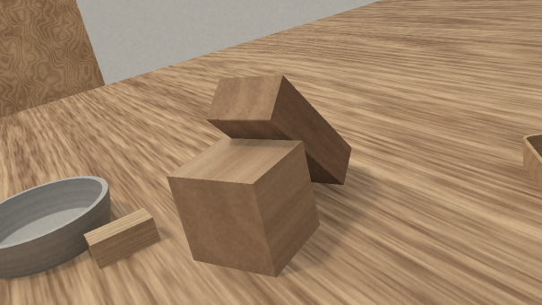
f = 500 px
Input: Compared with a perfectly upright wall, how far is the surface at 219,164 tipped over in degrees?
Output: 90
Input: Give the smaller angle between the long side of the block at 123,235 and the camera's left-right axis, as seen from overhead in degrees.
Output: 31
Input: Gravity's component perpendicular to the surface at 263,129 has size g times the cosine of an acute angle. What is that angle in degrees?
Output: 49
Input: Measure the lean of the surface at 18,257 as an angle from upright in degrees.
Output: 14
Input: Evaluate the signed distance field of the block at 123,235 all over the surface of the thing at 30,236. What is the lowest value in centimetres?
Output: 0.7
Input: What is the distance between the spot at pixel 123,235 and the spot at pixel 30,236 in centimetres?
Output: 9.2
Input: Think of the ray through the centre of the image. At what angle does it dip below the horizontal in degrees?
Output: 22
